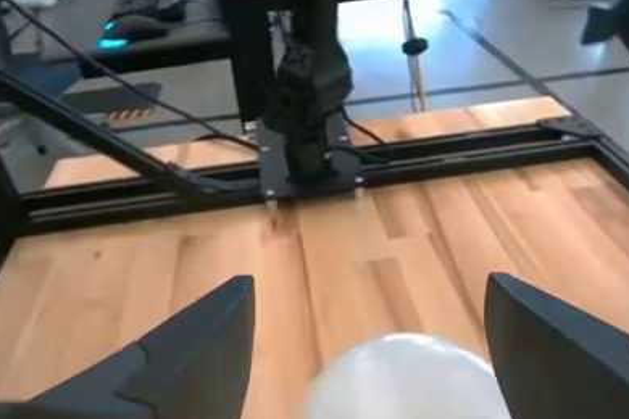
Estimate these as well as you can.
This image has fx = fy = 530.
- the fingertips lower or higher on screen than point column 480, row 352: Higher
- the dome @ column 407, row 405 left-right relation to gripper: Right
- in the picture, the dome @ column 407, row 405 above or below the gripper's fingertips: Below
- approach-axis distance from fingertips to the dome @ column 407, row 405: 7.7 centimetres
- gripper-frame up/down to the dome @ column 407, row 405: Down: 9.7 centimetres
